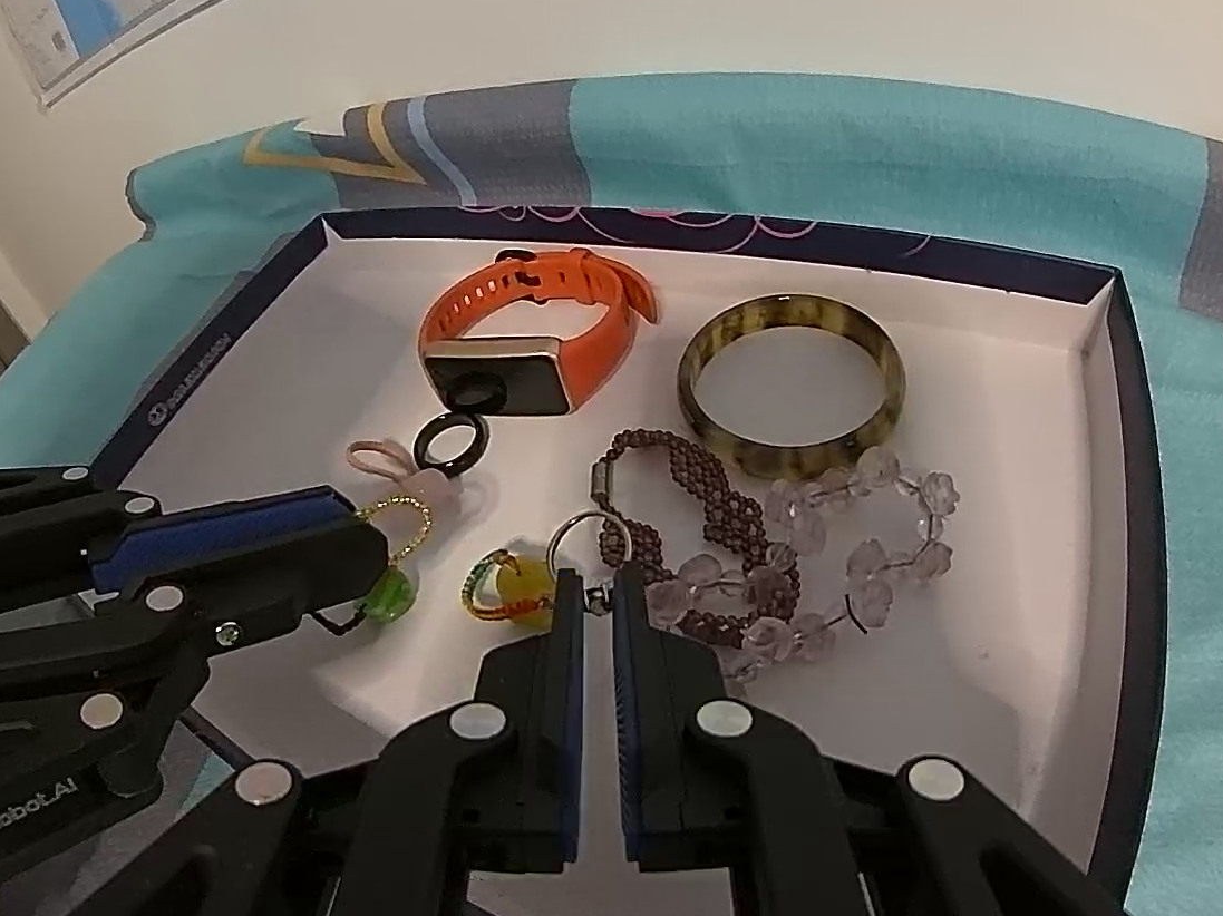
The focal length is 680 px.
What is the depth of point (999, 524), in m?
0.140
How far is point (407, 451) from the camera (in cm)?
20.2
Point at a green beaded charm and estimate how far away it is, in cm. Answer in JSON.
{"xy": [398, 603], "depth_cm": 16.2}
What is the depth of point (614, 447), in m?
0.181
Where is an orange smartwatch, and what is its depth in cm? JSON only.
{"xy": [478, 377], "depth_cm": 19.2}
